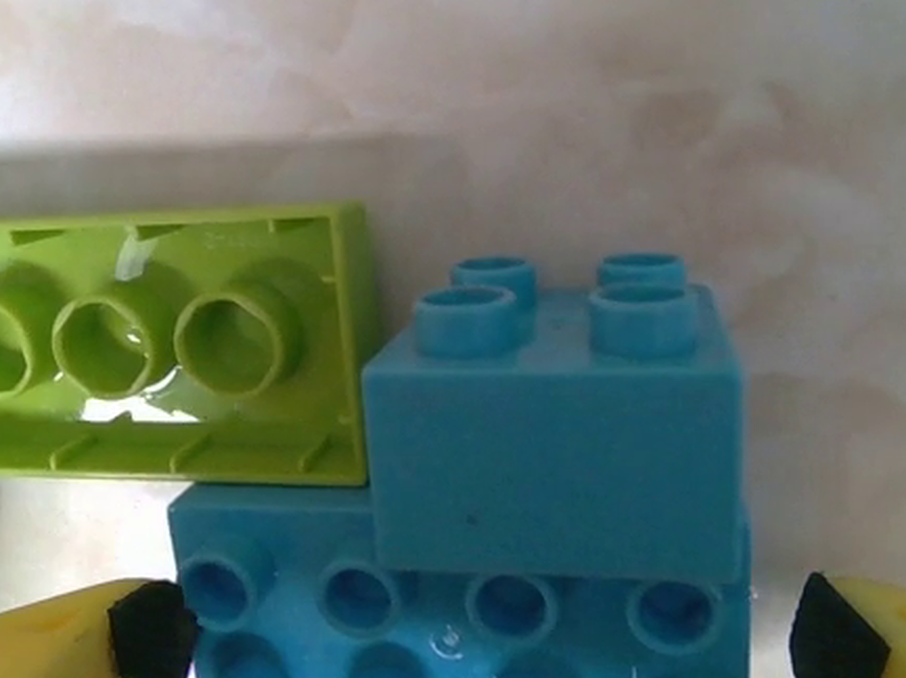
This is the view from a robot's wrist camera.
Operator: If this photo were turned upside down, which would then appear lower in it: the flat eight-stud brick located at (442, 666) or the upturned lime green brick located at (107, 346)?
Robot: The upturned lime green brick
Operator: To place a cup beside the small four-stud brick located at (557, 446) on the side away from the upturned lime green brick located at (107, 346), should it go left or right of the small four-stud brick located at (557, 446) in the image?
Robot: Right
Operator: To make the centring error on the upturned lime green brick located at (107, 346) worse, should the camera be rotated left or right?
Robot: Right
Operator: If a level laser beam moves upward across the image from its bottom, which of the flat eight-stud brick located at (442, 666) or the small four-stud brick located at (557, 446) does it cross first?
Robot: The flat eight-stud brick
